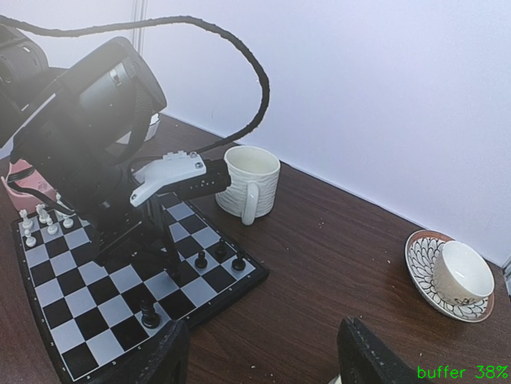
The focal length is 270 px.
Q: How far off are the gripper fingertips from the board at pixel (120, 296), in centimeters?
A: 24.0 cm
